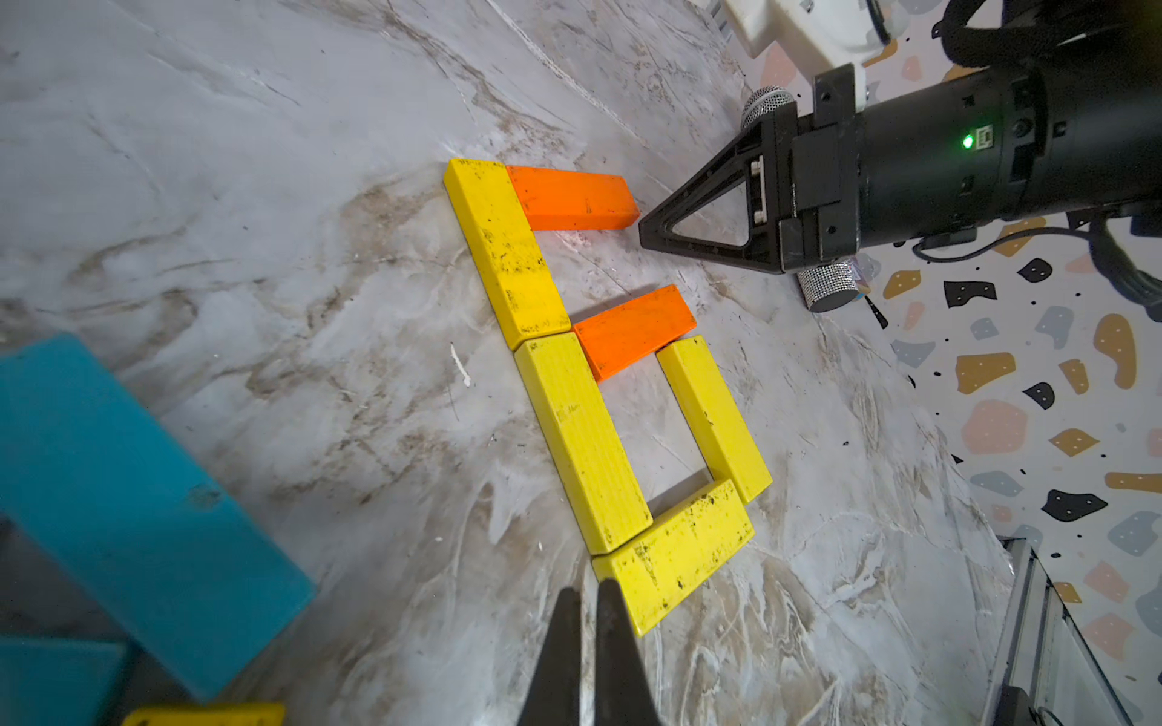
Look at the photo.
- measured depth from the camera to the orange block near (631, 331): 215mm
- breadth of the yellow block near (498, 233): 32mm
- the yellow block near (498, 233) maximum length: 89mm
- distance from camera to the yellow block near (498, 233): 189mm
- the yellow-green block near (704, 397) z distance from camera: 226mm
